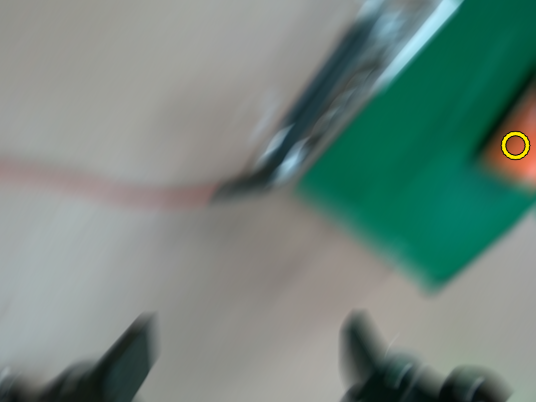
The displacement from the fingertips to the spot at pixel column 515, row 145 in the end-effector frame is 162 mm right, 95 mm up and 43 mm forward.
